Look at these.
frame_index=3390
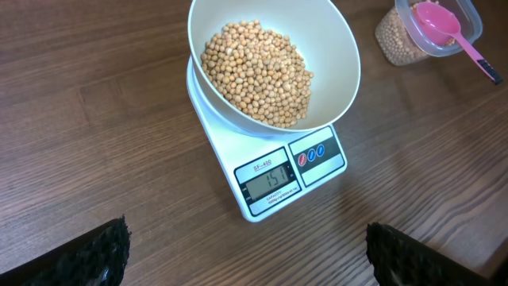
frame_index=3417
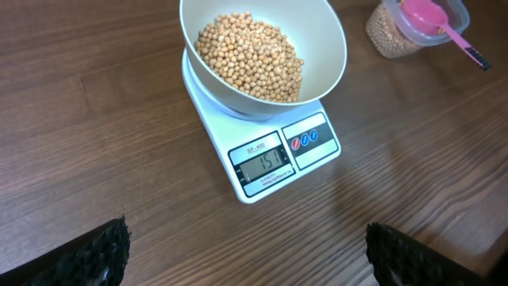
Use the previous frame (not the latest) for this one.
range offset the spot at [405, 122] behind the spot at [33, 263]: 340 mm
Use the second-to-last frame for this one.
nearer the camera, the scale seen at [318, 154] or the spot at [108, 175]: the spot at [108, 175]
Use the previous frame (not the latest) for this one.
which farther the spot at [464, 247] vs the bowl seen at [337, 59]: the spot at [464, 247]
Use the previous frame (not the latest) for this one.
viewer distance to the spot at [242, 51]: 258 mm
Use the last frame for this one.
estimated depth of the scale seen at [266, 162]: 290 mm
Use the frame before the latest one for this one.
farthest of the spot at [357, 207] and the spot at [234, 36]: the spot at [357, 207]
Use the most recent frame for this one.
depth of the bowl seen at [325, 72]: 276 mm
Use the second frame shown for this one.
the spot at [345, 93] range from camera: 384 mm
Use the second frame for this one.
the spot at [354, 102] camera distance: 384 mm
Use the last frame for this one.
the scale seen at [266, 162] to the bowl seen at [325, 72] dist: 118 mm
